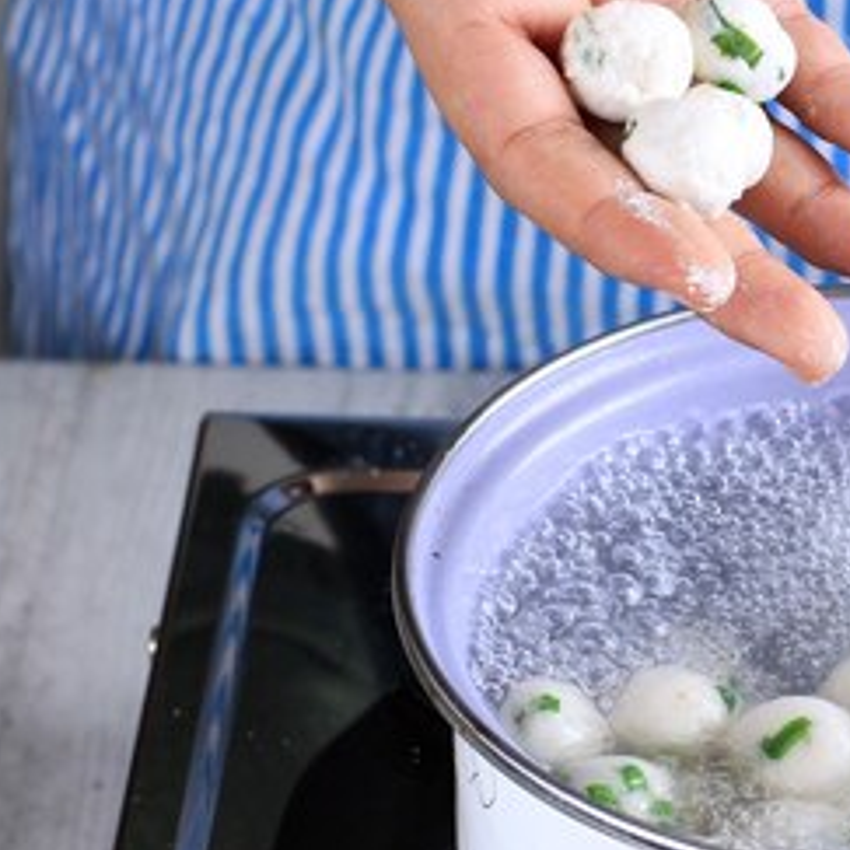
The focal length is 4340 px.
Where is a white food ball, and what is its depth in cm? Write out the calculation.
Location: (701, 148)
Endpoints: (624, 148), (774, 145)
Apparent size = sqrt((774 - 624)**2 + (148 - 145)**2) = 150 px
Actual size ~ 2.9 cm
Distance = focal length * actual size / apparent size = 4340 * 2.9 / 150 = 83.9 cm
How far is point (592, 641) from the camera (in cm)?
78.6
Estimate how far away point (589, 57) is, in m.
0.85
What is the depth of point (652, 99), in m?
0.85
